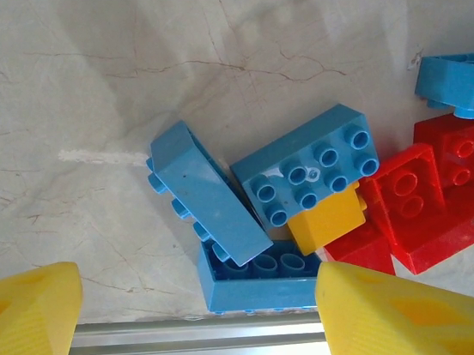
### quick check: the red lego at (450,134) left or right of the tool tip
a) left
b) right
b) right

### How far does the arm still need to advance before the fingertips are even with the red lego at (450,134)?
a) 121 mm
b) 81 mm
b) 81 mm

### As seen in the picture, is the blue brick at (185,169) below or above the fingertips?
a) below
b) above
b) above

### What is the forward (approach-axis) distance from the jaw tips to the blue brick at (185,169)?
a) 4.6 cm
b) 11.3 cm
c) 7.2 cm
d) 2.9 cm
a) 4.6 cm

